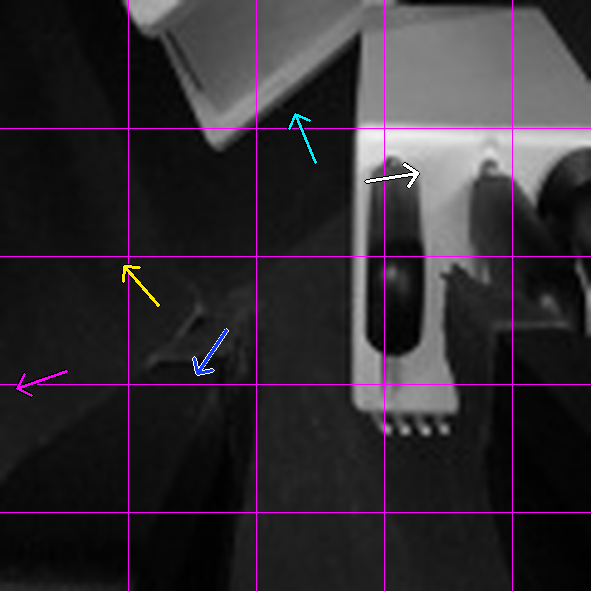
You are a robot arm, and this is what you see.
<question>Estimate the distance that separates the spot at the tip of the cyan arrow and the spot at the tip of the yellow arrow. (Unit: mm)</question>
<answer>90</answer>
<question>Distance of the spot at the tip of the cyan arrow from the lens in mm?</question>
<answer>339</answer>
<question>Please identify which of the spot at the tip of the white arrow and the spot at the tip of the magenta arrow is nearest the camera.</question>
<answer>spot at the tip of the white arrow</answer>
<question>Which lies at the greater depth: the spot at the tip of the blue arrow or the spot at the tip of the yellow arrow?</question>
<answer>spot at the tip of the yellow arrow</answer>
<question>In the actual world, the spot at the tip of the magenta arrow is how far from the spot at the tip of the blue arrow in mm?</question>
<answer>252</answer>
